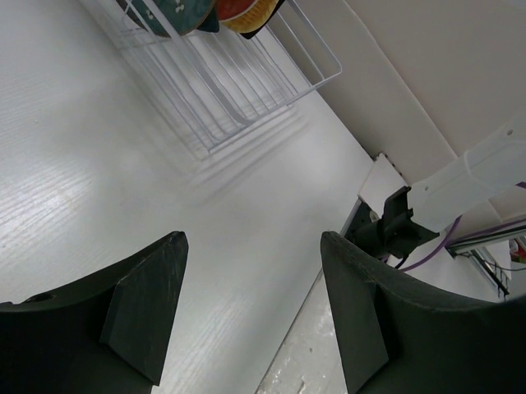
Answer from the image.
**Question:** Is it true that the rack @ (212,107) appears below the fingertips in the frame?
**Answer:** No.

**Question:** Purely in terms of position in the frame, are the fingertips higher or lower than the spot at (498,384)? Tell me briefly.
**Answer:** The fingertips are higher in the frame.

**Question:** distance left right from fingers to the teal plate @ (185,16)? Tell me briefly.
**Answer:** From here, 8.8 cm left.

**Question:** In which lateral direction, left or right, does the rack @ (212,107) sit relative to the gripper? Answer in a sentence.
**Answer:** It's left for the rack.

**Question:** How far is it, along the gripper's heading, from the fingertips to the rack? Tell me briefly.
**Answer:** Around 35.3 cm forward.

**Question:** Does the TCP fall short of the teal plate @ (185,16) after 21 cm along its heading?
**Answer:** yes

